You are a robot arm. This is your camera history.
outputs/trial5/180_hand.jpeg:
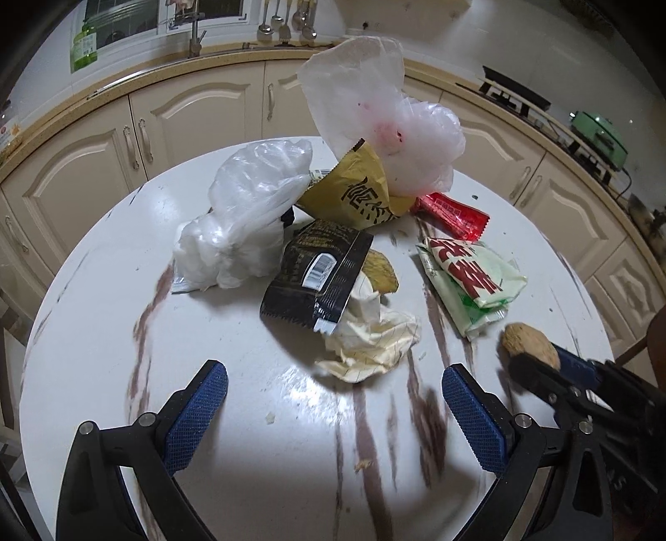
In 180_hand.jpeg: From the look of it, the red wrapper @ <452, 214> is 9.0 inches from the camera.
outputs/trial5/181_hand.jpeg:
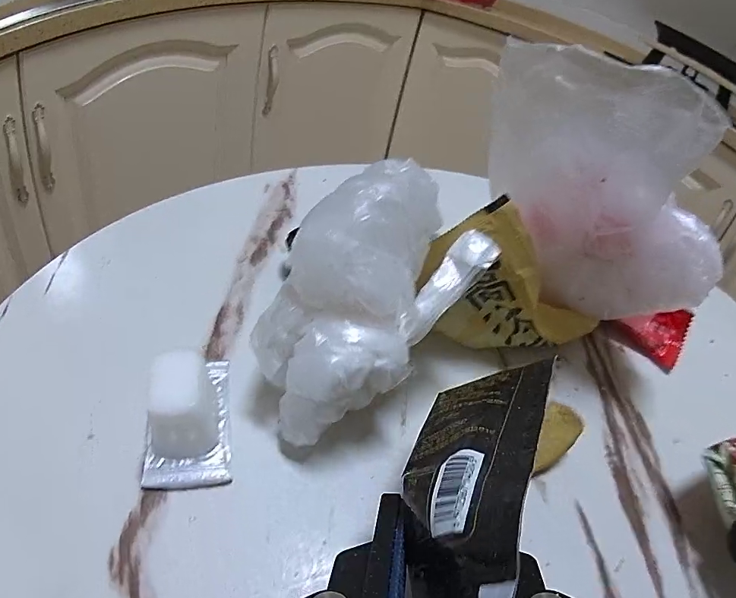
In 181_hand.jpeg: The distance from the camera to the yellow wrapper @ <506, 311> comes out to 7.4 inches.
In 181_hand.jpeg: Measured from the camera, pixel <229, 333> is 7.7 inches away.
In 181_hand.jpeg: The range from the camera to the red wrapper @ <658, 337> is 8.8 inches.
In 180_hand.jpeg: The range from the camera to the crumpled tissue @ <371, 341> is 4.7 inches.
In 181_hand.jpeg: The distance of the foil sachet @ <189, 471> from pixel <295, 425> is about 1.6 inches.
